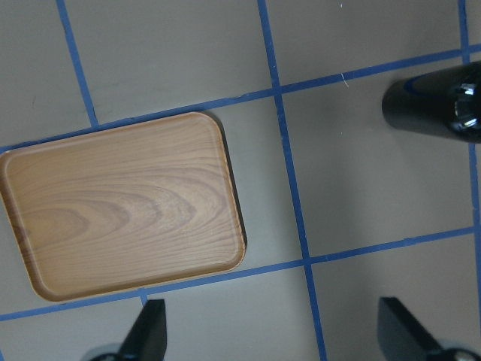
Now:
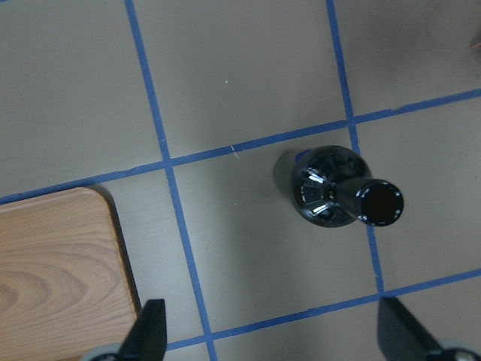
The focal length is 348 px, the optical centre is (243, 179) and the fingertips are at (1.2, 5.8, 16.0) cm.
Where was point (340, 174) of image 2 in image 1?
out of view
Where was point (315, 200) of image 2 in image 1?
[469, 113]
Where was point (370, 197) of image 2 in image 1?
out of view
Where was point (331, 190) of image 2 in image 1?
out of view
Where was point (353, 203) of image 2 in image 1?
out of view
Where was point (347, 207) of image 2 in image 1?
out of view
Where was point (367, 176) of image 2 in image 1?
out of view
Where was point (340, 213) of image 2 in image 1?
out of view
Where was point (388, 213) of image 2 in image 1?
out of view
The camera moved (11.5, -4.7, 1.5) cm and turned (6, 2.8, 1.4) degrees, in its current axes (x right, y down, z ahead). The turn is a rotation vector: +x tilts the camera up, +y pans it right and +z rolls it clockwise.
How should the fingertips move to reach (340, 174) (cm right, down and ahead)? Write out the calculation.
Match in image 1: out of view, so can't triangulate
Estimated depth ≈ 28.2 cm
Right of the camera = (x − centre x) × depth ÷ focal length = (340 − 243) × 28.2 ÷ 348 = 7.9 cm
Down from the camera = (y − centre y) × depth ÷ focal length = (174 − 179) × 28.2 ÷ 348 = -0.4 cm
Offset = (right, down, depth) − fingertips = (7.9, -0.4, 28.2) − (1.2, 5.8, 16.0) = (6.7, -6.2, 12.2) cm
Between the fingers? no
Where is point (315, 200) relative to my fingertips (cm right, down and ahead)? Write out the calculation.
Match in image 1: (469, 113)
Lens distortion: small
Without the rotation = (469, 113) rotated by (-6, -2.8, -1.4) degrees = (441, 146)
Disparity in x = 441 − 315 = 126 px
Pixels from centre = 441 − 243 = 198 px
Depth = (focal length × move right − pixels from centre × move ahead) ÷ disparity = (348 × 11.5 − 198 × 1.5) ÷ 126 = (4002 − 297) ÷ 126 = 3705 ÷ 126 = 29.4 cm
Right of the camera = (x − centre x) × depth ÷ focal length = (315 − 243) × 29.4 ÷ 348 = 6.1 cm
Down from the camera = (y − centre y) × depth ÷ focal length = (200 − 179) × 29.4 ÷ 348 = 1.8 cm
Offset = (right, down, depth) − fingertips = (6.1, 1.8, 29.4) − (1.2, 5.8, 16.0) = (4.9, -4.0, 13.4) cm
Between the fingers? no
